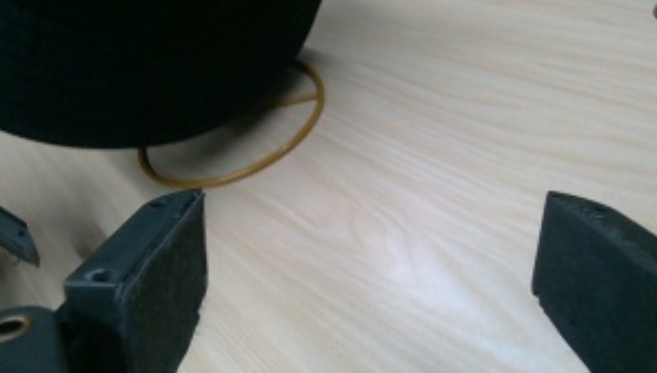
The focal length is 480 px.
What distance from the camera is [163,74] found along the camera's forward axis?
27.9 cm

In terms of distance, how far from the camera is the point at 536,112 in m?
0.293

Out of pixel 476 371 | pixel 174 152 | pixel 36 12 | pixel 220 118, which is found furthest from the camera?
pixel 174 152

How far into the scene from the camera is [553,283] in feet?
0.300

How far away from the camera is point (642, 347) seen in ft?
0.230

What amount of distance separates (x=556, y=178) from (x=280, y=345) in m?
0.167

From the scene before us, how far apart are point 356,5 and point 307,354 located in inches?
13.09

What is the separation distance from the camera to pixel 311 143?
1.089 ft

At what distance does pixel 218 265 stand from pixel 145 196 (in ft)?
0.331

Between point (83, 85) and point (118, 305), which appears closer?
point (118, 305)

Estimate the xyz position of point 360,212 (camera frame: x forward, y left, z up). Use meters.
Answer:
(0.279, -0.018, -0.015)

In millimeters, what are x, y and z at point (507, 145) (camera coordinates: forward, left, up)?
(281, -104, 24)

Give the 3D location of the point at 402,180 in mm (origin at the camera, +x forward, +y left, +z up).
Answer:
(286, -44, 3)

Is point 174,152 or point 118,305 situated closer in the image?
point 118,305

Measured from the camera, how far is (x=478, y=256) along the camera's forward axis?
0.784 ft

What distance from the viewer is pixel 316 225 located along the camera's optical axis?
282 millimetres

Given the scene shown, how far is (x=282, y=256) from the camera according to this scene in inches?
10.76

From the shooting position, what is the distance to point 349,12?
0.443m

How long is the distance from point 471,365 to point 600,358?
0.446 ft

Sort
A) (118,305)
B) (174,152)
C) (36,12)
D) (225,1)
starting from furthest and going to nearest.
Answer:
(174,152)
(225,1)
(36,12)
(118,305)

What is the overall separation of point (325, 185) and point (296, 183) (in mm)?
21

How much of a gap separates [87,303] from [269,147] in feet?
0.928

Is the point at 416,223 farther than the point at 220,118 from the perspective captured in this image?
No
